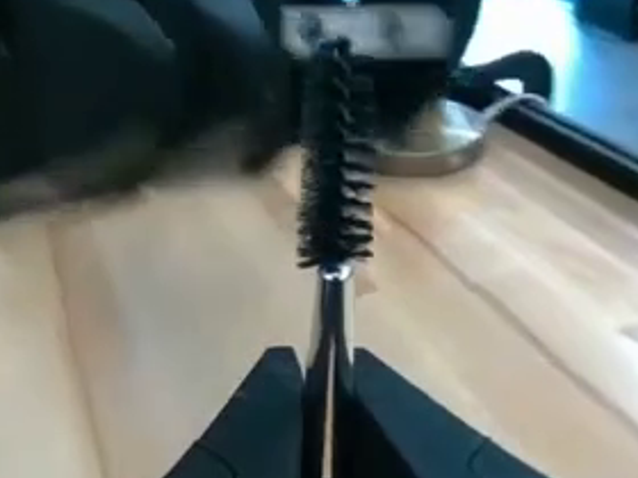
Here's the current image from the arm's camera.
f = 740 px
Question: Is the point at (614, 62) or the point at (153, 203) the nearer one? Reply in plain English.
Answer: the point at (153, 203)

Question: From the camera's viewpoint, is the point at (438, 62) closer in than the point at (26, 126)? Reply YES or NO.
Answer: NO

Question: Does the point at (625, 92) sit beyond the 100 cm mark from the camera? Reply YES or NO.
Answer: YES

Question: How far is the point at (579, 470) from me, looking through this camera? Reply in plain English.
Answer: Close to 30.2 cm.

